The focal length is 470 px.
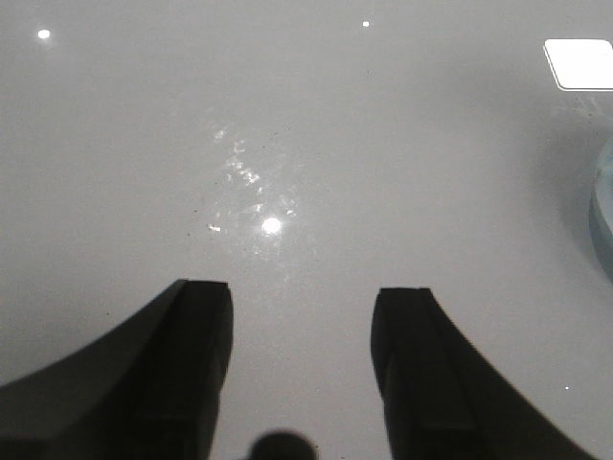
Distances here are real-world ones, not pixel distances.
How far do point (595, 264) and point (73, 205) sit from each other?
1.286 feet

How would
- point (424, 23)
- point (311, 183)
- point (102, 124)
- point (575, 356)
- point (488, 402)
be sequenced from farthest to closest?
point (424, 23), point (102, 124), point (311, 183), point (575, 356), point (488, 402)

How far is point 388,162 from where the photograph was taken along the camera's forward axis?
39.0 cm

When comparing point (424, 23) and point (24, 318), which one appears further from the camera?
point (424, 23)

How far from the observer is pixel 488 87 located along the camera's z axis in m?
0.437

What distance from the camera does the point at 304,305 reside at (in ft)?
1.062

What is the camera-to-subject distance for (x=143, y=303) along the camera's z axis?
1.064 feet

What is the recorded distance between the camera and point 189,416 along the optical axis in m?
0.076

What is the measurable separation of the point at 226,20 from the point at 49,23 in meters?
0.181

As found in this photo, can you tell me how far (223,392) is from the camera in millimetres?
294

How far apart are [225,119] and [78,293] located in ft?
0.607

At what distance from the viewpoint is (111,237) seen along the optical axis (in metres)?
0.352

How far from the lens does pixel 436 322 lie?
9.9cm

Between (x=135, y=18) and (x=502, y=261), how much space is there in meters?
0.423

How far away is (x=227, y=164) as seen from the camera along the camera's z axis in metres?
0.388

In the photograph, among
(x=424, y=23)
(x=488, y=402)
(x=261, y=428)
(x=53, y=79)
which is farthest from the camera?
(x=424, y=23)

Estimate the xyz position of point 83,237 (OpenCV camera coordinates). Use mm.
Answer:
(-166, 21, 352)

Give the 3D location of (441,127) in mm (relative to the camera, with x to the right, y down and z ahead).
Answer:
(117, -71, 411)

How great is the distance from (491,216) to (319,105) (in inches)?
6.89

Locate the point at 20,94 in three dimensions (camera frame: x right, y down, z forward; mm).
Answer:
(-261, -104, 431)

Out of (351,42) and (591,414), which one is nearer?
(591,414)

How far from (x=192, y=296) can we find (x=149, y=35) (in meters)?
0.436

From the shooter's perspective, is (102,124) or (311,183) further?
(102,124)
